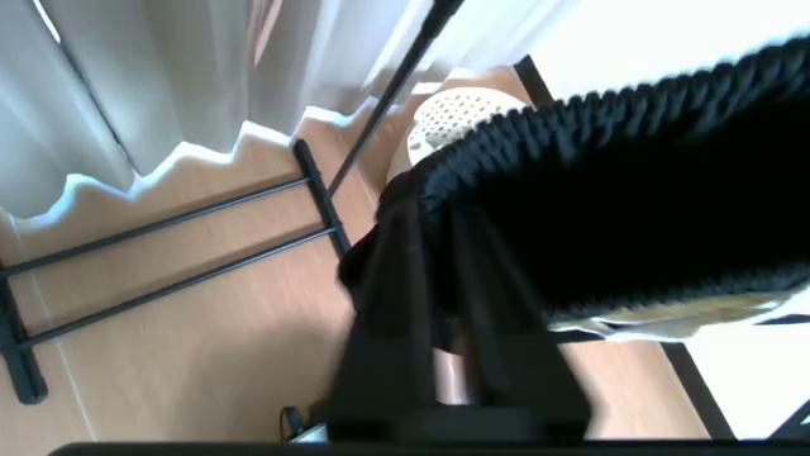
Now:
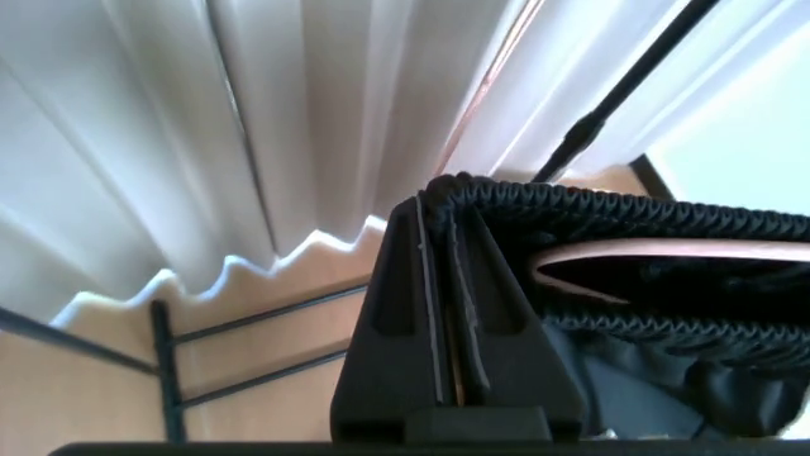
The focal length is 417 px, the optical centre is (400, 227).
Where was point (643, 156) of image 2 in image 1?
[527, 56]
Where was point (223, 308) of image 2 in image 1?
[69, 231]
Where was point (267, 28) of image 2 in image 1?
out of view
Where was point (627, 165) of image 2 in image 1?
[511, 65]
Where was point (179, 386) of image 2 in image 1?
[21, 322]
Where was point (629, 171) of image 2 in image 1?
[513, 71]
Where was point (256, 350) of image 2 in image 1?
[119, 273]
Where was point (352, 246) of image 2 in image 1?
[230, 157]
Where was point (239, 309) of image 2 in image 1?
[92, 230]
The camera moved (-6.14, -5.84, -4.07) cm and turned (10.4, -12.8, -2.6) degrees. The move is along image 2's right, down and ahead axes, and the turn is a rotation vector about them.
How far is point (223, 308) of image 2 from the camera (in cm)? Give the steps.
Same point in image 1: (69, 231)
Lens distortion: small
Corrected for the turn = (69, 231) rotated by (-10.4, 12.8, 2.6) degrees = (195, 291)
Parallax in x = 195 - 223 = -28 px
Pixels from centre = 195 - 400 = -205 px
Depth = (focal length * move right - pixels from centre * move ahead) / parallax = (417 * (-6.14) - (-205) * (-4.07)) / (-28) = (-2560.38 - 834.35) / (-28) = -3394.73 / (-28) = 121.2 cm
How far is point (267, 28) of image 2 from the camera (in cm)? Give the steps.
Same point in image 1: out of view, so can't triangulate
Depth ~ 56.4 cm
